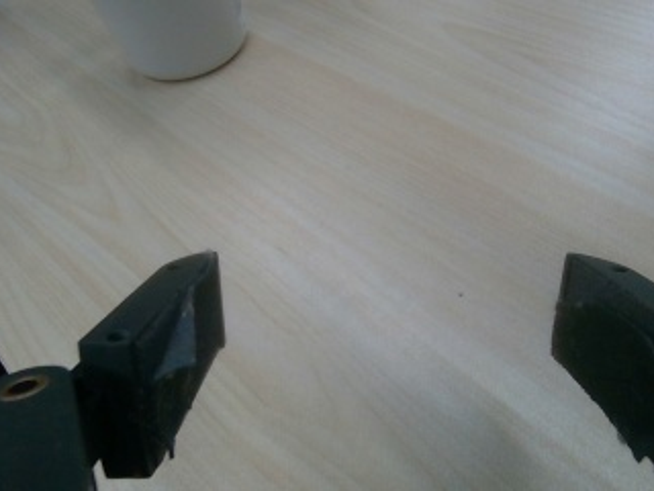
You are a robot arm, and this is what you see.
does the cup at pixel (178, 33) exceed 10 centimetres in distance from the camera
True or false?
True.
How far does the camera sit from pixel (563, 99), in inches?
7.8 inches.
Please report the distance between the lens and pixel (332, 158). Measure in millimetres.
198 millimetres.
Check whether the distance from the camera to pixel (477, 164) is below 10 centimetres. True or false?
False.
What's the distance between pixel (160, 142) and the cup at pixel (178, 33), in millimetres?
55 millimetres.
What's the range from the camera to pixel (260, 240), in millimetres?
179 millimetres.
